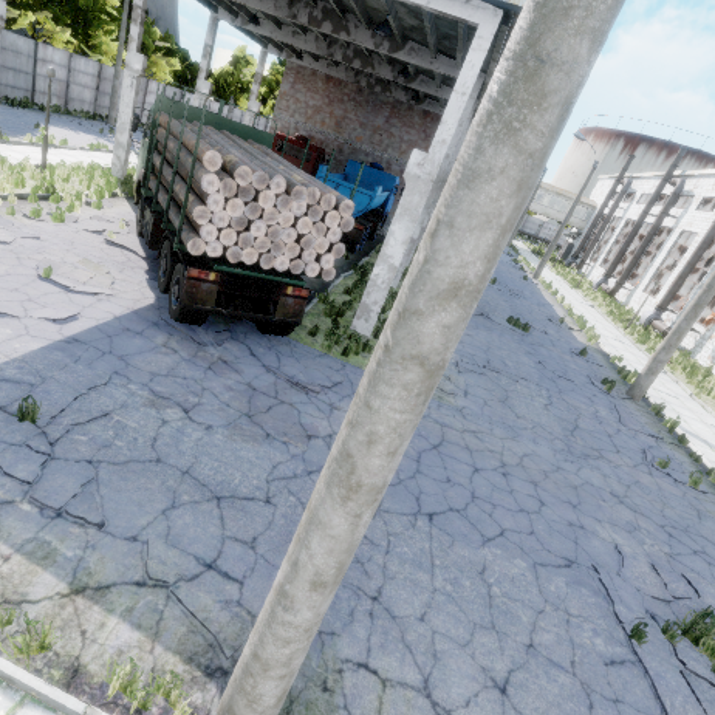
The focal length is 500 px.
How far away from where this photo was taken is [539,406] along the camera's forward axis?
1410 cm

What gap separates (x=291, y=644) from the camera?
3345mm

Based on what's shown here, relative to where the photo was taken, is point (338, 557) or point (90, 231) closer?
point (338, 557)

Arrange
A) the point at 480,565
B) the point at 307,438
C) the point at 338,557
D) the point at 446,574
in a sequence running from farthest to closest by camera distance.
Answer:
1. the point at 307,438
2. the point at 480,565
3. the point at 446,574
4. the point at 338,557

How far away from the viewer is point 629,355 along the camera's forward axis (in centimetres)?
2568

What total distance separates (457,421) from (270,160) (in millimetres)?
7236

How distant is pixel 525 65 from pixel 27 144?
25.1 metres

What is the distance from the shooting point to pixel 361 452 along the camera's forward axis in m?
2.79

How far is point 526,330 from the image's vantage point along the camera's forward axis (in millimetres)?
22029

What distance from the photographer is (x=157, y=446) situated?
6704 millimetres

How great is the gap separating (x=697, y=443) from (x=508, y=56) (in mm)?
17627

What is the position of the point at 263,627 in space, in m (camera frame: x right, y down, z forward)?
(-0.68, 1.94, 3.42)

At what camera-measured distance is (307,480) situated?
24.0 feet

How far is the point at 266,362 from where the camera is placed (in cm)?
1029

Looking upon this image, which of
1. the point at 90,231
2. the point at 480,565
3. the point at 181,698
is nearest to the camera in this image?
the point at 181,698

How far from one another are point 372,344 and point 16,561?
10.2 meters

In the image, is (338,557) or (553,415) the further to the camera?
(553,415)

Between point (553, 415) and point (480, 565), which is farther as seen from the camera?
point (553, 415)

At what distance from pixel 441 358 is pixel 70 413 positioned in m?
6.00

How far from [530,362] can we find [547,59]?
16601 millimetres

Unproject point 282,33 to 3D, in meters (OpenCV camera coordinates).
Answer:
(-3.66, -15.27, 23.91)

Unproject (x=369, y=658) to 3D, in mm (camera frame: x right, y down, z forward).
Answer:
(107, 3146, 5053)

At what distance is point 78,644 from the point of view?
4027 mm
